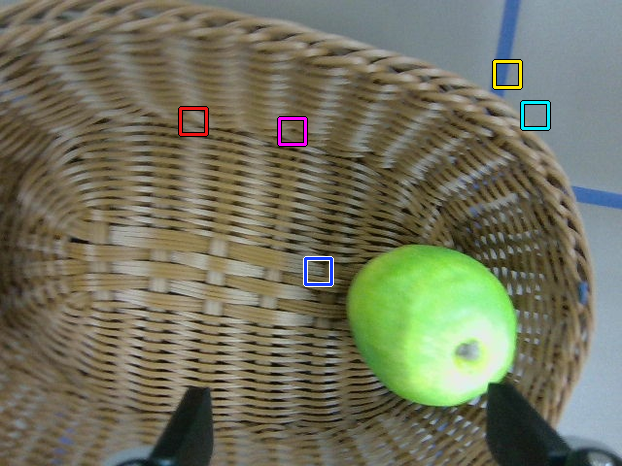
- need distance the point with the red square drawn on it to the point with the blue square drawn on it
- About 10.9cm
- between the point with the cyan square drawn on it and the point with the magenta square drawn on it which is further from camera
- The point with the cyan square drawn on it
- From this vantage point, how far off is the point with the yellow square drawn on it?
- About 28.7cm
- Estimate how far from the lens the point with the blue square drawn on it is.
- About 26.5cm
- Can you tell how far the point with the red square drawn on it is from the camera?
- About 24.3cm
